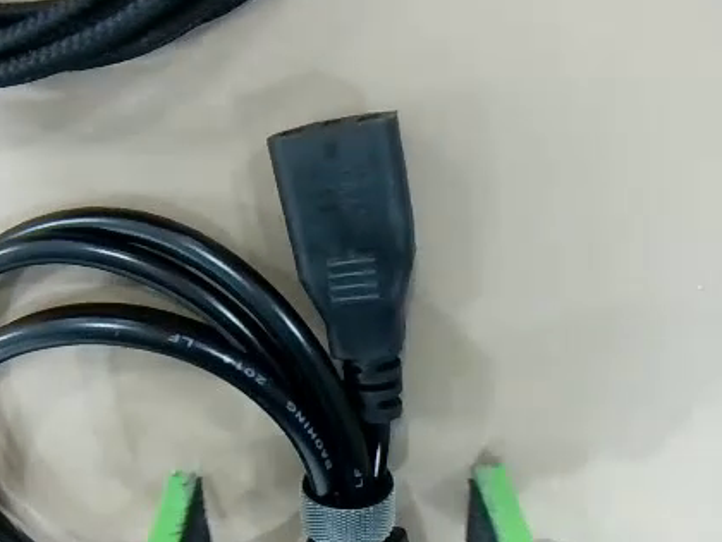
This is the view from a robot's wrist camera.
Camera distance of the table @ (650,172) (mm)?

It's about 120 millimetres away.

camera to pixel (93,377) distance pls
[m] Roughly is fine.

Estimated at 0.14 metres.

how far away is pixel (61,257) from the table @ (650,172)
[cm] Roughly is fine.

That's roughly 12 centimetres.

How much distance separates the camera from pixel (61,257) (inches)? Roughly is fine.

Close to 5 inches.

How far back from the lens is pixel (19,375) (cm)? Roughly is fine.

Maybe 14 centimetres.

